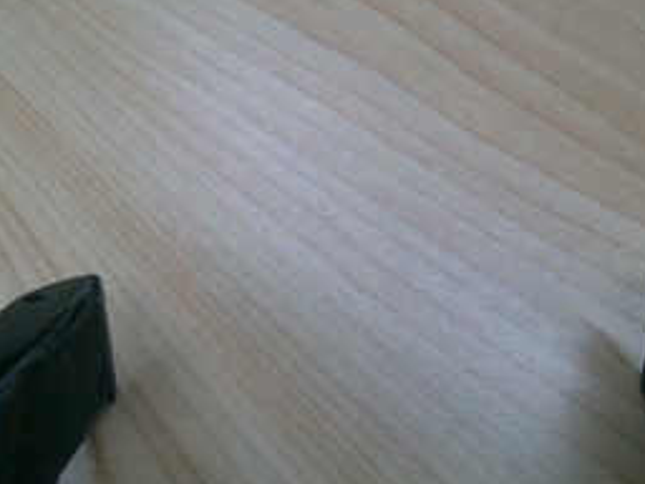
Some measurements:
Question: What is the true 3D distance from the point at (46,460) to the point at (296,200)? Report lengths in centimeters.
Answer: Approx. 6.6 centimeters.

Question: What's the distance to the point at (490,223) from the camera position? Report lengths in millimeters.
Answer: Approx. 110 millimeters.

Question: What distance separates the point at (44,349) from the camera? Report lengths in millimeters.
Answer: Approx. 62 millimeters.

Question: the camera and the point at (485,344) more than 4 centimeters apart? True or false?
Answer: True.

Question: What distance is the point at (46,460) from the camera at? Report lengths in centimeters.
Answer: Approx. 6.4 centimeters.

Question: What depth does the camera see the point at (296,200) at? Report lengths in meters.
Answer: Approx. 0.113 meters.

